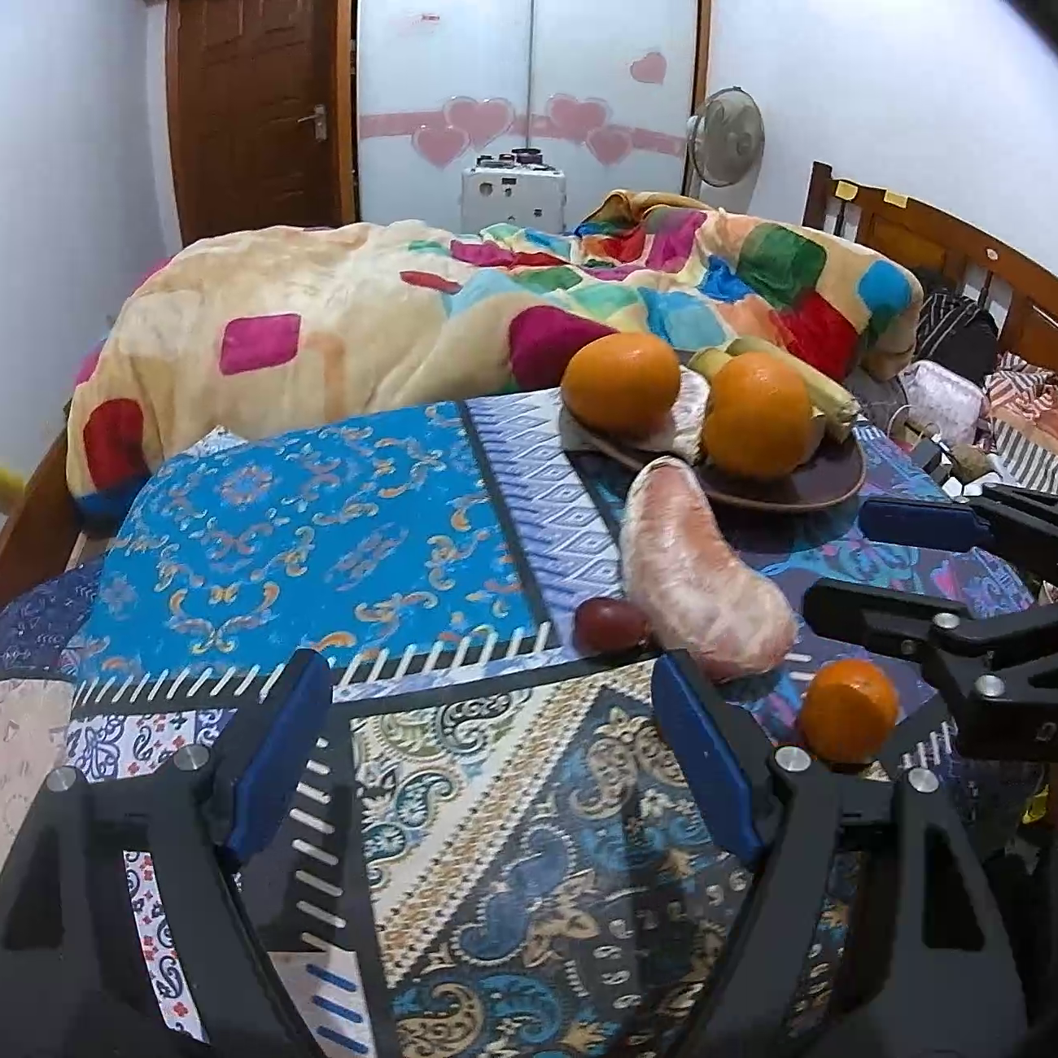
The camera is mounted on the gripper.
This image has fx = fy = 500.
| which nearer the colourful blanket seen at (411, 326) or the small dark red fruit | The small dark red fruit |
| depth order the fan vs the peeled pomelo segment - farther | The fan |
| the small dark red fruit aperture needed | 2.7 cm |
